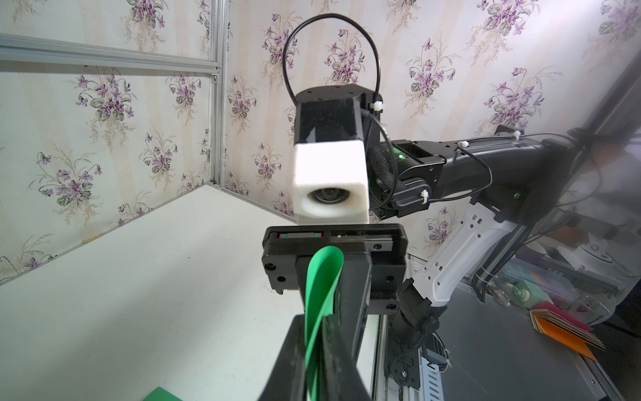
1. Find the real distance, not the image one, between the point at (x=63, y=296) and the point at (x=577, y=37). [inches] Return JSON.
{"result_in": 46}
2. i need the depth for the point at (x=577, y=37)
[inches] Return JSON.
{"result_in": 19}
3. From the camera, how far is the point at (x=444, y=55) in inches? Return JSON.
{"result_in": 23}
4. If you measured straight from the point at (x=444, y=55) to the point at (x=345, y=141) with a ruler, what would you get in inches? Return JSON.
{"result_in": 26}
